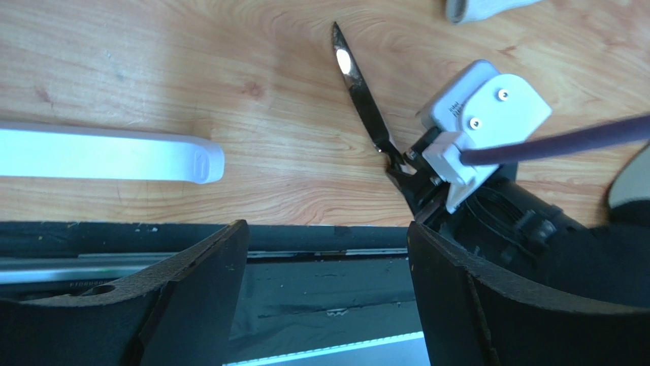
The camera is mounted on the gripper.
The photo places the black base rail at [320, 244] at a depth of 34.9 centimeters.
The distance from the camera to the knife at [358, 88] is 28.4 centimeters.
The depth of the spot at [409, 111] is 31.7 centimeters.
